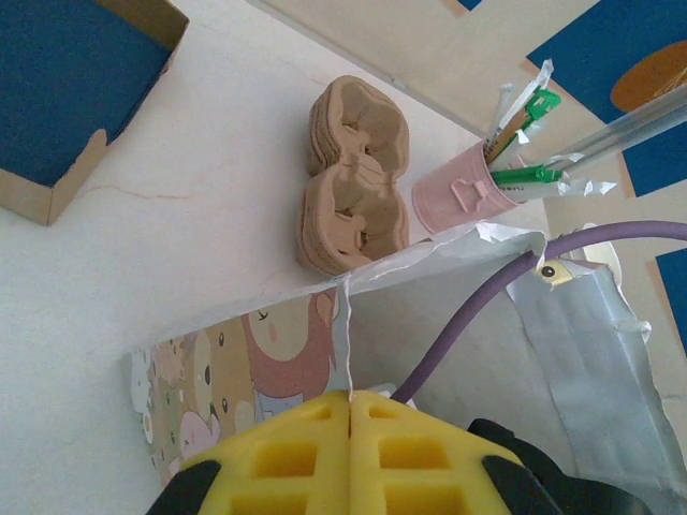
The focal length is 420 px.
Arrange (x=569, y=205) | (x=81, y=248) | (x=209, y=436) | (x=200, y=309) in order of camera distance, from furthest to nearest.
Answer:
(x=569, y=205) → (x=200, y=309) → (x=81, y=248) → (x=209, y=436)

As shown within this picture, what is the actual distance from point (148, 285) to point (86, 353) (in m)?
0.064

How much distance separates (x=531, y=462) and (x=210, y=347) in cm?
11.3

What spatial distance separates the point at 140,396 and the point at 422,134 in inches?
20.09

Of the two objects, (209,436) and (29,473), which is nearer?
(209,436)

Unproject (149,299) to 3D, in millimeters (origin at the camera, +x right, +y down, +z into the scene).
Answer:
(-151, 33, 326)

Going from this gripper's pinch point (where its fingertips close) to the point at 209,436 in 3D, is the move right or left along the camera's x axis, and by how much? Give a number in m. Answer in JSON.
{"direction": "left", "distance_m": 0.050}

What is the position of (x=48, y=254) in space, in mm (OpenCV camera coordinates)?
(-209, -1, 296)

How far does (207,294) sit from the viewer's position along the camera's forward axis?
354 mm

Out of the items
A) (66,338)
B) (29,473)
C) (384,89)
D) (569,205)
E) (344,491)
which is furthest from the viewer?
(569,205)

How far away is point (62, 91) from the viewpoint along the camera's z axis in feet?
1.081

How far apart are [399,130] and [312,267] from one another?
18.8 cm

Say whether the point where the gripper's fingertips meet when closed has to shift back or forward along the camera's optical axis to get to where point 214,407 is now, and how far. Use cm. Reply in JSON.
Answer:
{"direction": "forward", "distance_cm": 5.4}

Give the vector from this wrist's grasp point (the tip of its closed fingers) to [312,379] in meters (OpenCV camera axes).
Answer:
(-0.009, -0.006, 0.005)

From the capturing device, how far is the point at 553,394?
188 mm

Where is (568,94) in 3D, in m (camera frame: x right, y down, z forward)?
(0.372, -0.268, 0.693)

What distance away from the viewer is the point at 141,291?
0.324m

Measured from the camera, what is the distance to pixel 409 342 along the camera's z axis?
208 mm

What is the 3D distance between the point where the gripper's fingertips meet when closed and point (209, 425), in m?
0.080

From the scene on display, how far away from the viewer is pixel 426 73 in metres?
0.653

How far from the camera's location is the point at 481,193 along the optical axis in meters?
0.478

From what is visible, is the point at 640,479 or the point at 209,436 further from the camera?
the point at 640,479

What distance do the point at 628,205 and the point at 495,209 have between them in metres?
0.400

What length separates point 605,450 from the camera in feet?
0.594

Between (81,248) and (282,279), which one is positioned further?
(282,279)

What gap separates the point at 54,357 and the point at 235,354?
218mm

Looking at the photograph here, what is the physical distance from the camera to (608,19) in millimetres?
567
